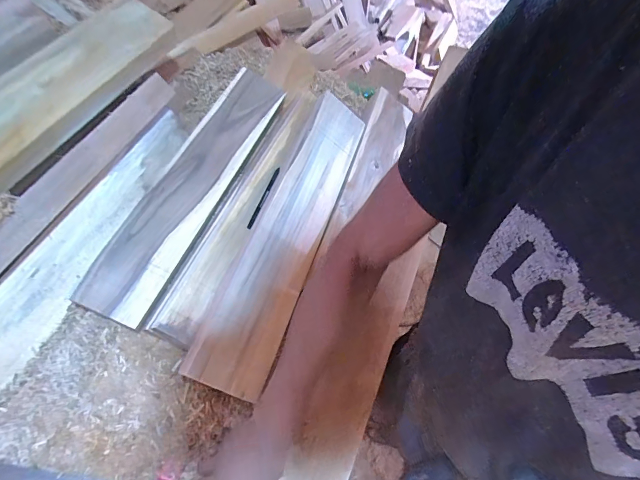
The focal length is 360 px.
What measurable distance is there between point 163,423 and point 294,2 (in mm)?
1241

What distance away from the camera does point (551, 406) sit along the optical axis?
0.259m

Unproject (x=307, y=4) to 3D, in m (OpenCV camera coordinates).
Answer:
(-0.054, -1.010, 1.538)

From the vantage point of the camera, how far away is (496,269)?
26.3 centimetres

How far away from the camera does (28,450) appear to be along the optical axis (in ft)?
1.604

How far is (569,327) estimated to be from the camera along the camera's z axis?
0.211 m

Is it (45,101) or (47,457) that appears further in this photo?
(45,101)

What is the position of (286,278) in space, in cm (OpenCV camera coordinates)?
(-5.3, 6.1, 57.4)

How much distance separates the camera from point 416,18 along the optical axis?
2201 millimetres

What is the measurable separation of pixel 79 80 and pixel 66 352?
17.52 inches

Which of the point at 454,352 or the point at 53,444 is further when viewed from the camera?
the point at 53,444

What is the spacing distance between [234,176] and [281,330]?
317 mm

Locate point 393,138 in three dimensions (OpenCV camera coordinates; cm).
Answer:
(16.9, -23.2, 81.8)

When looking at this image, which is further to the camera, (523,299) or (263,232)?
(263,232)

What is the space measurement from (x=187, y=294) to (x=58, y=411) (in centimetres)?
24.5

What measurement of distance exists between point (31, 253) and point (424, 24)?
2.585 meters

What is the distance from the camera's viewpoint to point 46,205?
0.565 m

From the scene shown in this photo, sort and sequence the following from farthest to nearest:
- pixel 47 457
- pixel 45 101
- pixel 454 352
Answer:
pixel 45 101 > pixel 47 457 > pixel 454 352

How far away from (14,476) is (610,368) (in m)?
0.673

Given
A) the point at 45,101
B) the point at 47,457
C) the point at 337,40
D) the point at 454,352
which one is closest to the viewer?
the point at 454,352

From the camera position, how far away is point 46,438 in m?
0.500

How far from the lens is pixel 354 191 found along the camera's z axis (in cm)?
69.7

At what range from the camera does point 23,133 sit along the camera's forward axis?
21.41 inches
